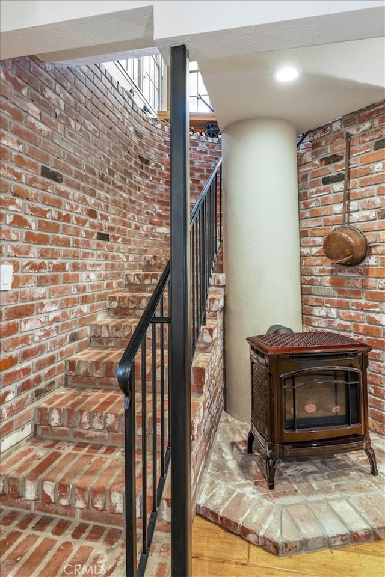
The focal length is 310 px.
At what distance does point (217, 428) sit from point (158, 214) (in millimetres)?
2212

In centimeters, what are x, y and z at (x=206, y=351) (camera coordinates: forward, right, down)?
(208, 9, 42)

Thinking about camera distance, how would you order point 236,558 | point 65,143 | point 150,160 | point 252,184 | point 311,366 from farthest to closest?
1. point 150,160
2. point 252,184
3. point 65,143
4. point 311,366
5. point 236,558

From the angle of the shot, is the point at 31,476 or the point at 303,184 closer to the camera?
the point at 31,476

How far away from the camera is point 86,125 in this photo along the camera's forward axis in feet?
7.45

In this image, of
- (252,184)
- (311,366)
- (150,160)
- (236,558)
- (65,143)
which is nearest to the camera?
(236,558)

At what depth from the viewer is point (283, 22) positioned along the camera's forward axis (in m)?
1.14

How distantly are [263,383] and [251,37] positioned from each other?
167cm

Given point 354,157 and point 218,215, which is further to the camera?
point 218,215

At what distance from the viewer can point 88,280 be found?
7.60ft

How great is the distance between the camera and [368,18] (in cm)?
114

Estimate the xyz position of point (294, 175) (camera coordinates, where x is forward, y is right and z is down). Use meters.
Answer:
(2.51, 0.82, -0.91)

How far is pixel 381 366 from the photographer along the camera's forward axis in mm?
2195

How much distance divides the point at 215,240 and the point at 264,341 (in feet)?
3.90

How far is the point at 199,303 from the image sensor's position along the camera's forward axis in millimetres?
2074

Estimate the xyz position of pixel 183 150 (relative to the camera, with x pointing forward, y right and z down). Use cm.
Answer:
(126, -4, -56)

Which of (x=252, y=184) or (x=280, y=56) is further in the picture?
(x=252, y=184)

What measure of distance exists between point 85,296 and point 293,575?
6.28 ft

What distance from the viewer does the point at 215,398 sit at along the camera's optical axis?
2.26 metres

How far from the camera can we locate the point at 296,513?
151cm

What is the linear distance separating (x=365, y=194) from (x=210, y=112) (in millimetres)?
2494

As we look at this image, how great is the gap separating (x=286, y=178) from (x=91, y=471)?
92.0 inches

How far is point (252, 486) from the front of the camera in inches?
67.5
